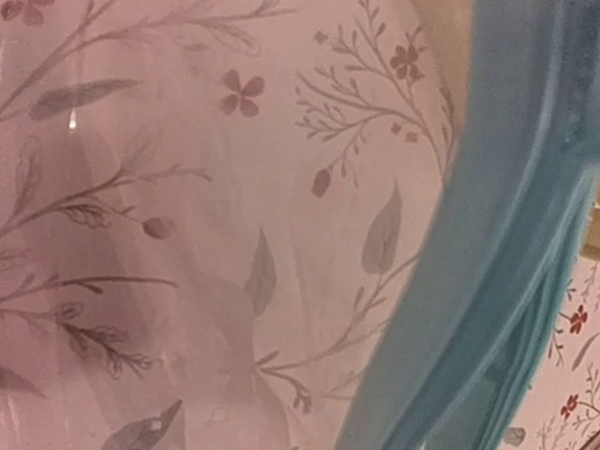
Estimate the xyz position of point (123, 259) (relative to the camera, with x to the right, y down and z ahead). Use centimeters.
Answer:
(-4.7, 0.9, 11.8)

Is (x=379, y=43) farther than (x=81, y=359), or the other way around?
(x=379, y=43)

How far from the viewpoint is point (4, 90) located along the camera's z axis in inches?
3.83

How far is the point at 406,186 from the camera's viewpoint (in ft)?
0.506

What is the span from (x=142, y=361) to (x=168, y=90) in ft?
0.244

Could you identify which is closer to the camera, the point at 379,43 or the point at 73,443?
the point at 73,443

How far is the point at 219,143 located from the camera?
0.125 metres

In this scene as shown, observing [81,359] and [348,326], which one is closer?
[81,359]

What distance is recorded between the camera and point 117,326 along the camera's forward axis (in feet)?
0.394

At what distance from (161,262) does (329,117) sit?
6.4 centimetres

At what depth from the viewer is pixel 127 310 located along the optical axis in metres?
0.120

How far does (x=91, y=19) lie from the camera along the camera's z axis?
0.104 meters

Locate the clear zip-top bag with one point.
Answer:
[135,264]

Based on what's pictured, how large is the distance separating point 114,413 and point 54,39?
0.103m

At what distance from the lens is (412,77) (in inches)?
5.82

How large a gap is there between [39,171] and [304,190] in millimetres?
74

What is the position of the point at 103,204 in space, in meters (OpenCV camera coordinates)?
(-0.050, -0.006, 0.114)

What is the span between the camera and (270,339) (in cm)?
14.1
